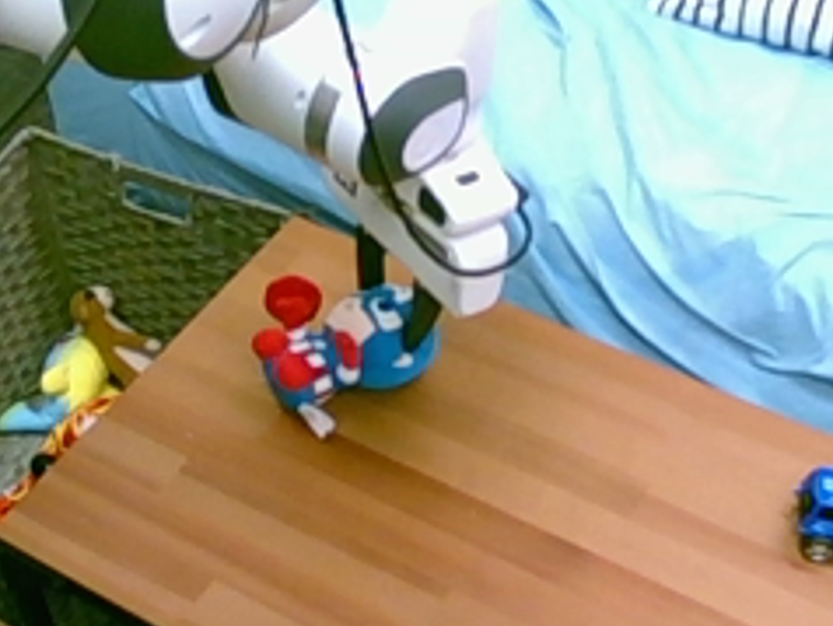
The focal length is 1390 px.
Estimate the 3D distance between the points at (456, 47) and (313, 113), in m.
0.111
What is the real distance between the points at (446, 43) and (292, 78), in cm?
10.7
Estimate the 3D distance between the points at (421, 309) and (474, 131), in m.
0.173
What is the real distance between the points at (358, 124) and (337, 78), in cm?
3.5
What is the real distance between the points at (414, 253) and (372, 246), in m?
0.079
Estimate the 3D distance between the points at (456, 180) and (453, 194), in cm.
1.3
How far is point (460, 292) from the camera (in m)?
1.065
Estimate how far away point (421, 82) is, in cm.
92.1
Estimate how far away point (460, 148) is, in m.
1.033
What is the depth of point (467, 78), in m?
0.956
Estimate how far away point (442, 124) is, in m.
0.943
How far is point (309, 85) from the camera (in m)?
0.928
